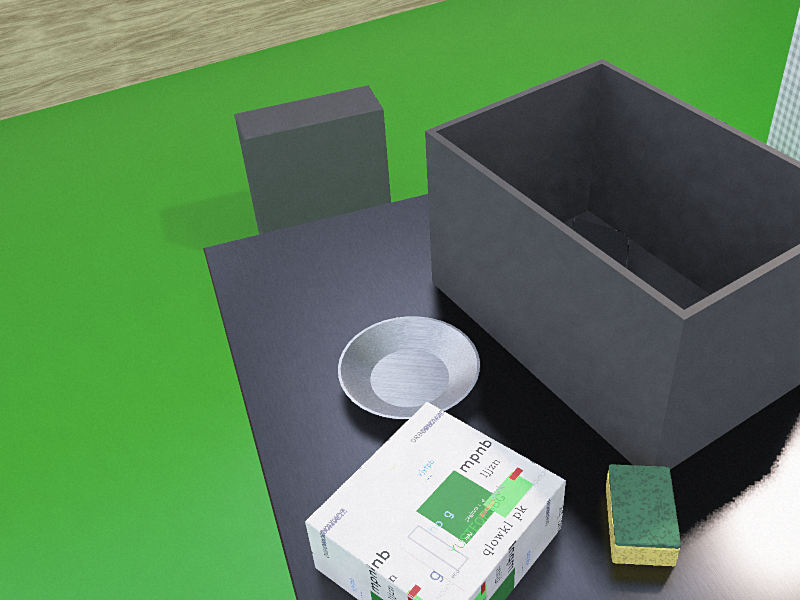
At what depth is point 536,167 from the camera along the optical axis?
1121 mm

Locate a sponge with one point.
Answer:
[642,515]

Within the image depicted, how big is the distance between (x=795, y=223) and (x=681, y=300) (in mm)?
184

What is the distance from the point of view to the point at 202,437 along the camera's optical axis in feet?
7.265

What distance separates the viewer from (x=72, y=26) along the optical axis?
3363 mm

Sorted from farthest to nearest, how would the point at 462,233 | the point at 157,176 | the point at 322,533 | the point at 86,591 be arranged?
the point at 157,176 → the point at 86,591 → the point at 462,233 → the point at 322,533

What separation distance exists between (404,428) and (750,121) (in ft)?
8.726

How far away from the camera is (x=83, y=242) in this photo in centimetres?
283.7

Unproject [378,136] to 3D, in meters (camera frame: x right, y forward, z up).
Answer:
(-0.059, 2.504, 0.452)

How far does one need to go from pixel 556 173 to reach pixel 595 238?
105 millimetres

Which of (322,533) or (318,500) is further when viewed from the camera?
(318,500)

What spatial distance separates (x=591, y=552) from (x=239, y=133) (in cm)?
186.8

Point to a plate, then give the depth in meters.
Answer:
(408, 366), 1.030 meters

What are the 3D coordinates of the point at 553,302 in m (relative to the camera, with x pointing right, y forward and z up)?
(0.155, 0.915, -0.003)

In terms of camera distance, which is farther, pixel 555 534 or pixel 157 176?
pixel 157 176

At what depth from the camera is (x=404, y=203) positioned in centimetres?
127.2

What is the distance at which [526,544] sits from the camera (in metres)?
0.797

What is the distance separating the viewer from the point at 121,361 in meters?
2.430

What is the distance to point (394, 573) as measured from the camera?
2.471 ft
